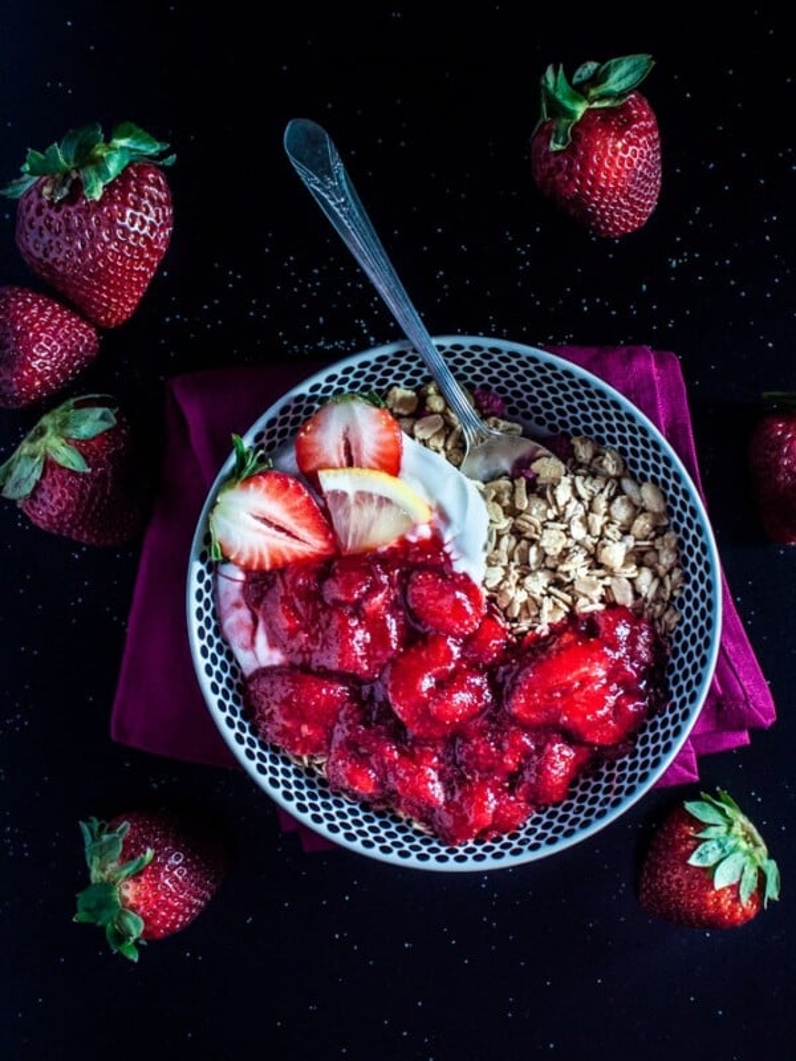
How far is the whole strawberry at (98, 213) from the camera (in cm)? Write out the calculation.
Edges: (96, 125), (98, 327)
True size ≈ 6.0 cm
Size in the image = √((98 - 96)² + (327 - 125)²) = 202 px
Focal length ≈ 1120 px
Depth = focal length · true size / size in the image = 1120 · 6.0 / 202 = 33.3 cm
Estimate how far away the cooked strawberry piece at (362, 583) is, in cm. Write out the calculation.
Edges: (321, 587), (392, 587)
True size ≈ 2.0 cm
Size in the image = 392 - 321 = 71 px
Depth = focal length · true size / size in the image = 1120 · 2.0 / 71 = 31.5 cm
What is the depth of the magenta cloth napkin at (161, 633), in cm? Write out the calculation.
Edges: (117, 683), (778, 712)
True size ≈ 21.4 cm
Size in the image = √((778 - 117)² + (712 - 683)²) = 662 px
Depth = focal length · true size / size in the image = 1120 · 21.4 / 662 = 36.2 cm
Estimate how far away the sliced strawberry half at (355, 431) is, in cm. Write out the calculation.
Edges: (295, 436), (402, 436)
True size ≈ 3.1 cm
Size in the image = 402 - 295 = 107 px
Depth = focal length · true size / size in the image = 1120 · 3.1 / 107 = 32.4 cm
